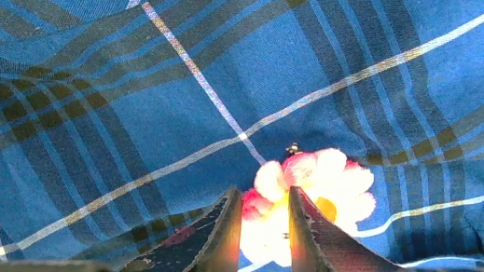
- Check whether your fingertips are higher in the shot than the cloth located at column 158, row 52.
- No.
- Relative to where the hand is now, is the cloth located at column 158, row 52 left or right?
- Left, no doubt.
